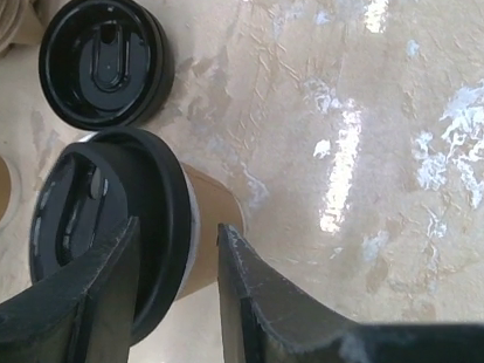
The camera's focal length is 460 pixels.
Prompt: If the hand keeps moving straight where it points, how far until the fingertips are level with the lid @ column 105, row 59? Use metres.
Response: 0.173 m forward.

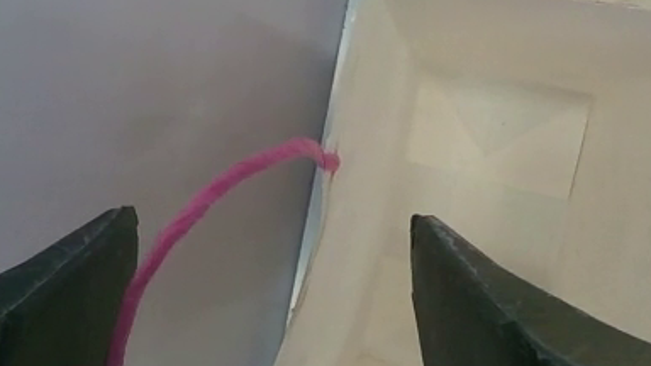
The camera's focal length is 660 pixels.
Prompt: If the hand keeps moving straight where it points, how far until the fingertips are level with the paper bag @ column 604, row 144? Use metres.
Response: 0.183 m forward.

